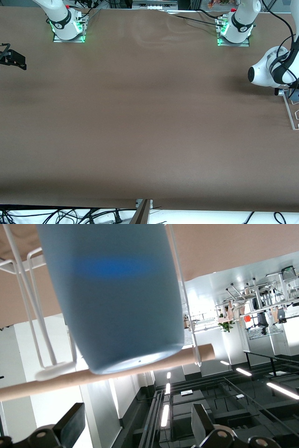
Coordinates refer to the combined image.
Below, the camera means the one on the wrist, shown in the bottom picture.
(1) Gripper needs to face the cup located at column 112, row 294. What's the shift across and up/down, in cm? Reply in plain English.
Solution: Aligning the claw with the cup located at column 112, row 294 in the tool frame takes 0.9 cm to the left and 9.0 cm up.
